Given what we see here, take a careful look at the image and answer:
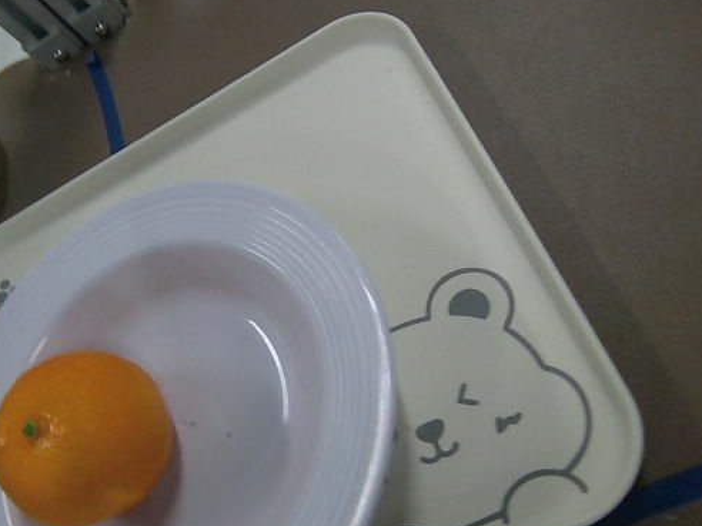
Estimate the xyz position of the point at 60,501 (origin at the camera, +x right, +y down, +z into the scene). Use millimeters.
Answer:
(-102, 83, 222)

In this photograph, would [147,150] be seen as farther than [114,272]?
Yes

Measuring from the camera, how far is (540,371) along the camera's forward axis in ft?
0.857

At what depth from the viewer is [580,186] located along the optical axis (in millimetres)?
286

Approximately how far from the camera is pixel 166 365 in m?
0.278

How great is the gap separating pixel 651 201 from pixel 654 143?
0.087ft

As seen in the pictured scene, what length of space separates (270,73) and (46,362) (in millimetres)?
189

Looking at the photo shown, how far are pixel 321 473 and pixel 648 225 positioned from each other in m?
0.164

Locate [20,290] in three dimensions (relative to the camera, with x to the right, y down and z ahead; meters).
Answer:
(-0.148, 0.012, 0.287)

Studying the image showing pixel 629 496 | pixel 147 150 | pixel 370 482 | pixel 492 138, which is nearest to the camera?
pixel 370 482

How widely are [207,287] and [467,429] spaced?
120 millimetres

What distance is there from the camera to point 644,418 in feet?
0.805

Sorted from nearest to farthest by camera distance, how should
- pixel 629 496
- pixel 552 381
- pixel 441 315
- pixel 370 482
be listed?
pixel 370 482 < pixel 629 496 < pixel 552 381 < pixel 441 315

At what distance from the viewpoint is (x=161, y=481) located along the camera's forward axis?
264mm

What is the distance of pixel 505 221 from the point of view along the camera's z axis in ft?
0.938

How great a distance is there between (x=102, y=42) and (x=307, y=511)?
33.5cm

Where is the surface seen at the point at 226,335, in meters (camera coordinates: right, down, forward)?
(-0.052, 0.031, 0.273)

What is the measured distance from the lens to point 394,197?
1.019 ft

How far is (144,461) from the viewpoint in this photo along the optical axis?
0.237 metres

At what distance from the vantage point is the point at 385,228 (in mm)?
306

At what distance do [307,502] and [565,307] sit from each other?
0.410ft

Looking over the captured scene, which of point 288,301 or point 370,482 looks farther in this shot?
point 288,301

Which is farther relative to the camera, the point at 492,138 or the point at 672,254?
the point at 492,138
